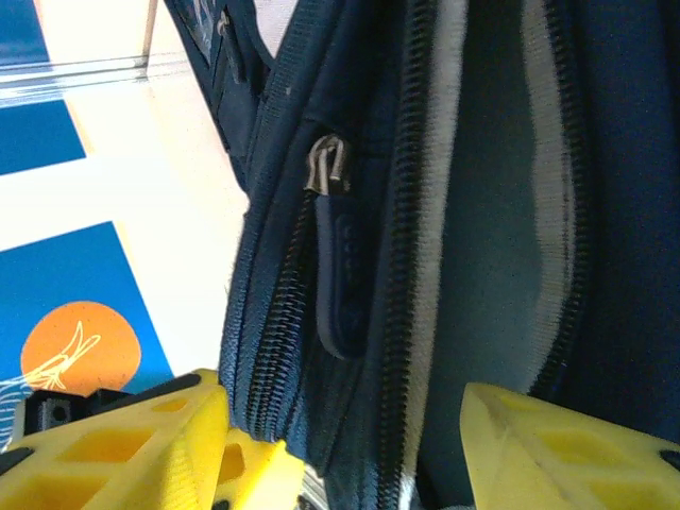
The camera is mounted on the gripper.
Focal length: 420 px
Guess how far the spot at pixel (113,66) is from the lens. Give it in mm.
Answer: 680 mm
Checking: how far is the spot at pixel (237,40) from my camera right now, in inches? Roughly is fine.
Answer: 9 in
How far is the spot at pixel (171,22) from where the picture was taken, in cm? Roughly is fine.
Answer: 50 cm
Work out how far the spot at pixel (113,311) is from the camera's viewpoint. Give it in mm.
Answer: 679 mm
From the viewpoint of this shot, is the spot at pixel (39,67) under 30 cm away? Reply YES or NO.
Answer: NO
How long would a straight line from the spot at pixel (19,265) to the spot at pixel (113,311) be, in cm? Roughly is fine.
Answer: 15 cm
